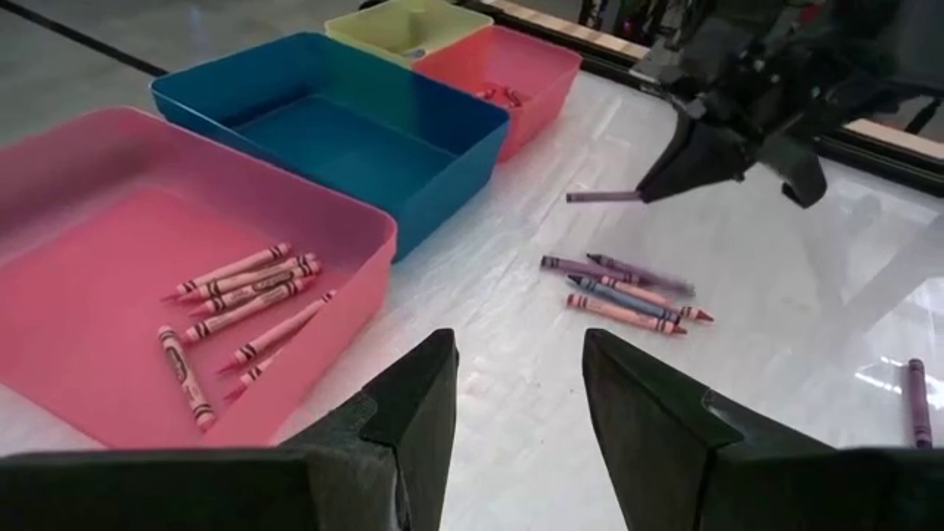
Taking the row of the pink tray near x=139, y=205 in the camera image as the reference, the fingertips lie below it.
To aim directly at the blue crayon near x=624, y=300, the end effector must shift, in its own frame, down.
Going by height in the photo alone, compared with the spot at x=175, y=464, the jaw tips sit higher.
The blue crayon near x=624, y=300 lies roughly 29.1 centimetres from the fingertips.
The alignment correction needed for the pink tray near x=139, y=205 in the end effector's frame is 28.0 centimetres to the left and 2.5 centimetres down.
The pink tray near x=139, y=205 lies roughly 39.4 centimetres from the fingertips.
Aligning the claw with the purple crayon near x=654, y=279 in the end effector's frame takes 14.1 centimetres to the right and 9.1 centimetres down.
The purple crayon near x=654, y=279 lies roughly 33.0 centimetres from the fingertips.
